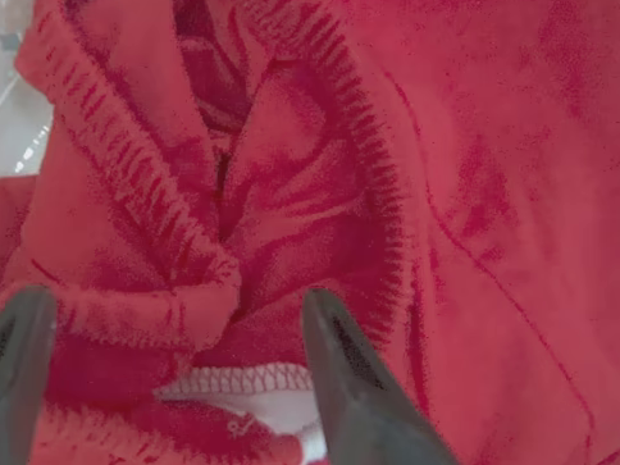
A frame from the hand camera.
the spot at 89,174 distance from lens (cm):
14.2
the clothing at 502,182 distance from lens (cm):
15.3
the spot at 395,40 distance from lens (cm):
15.0
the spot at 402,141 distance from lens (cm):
14.4
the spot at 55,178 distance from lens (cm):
14.1
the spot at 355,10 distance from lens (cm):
14.9
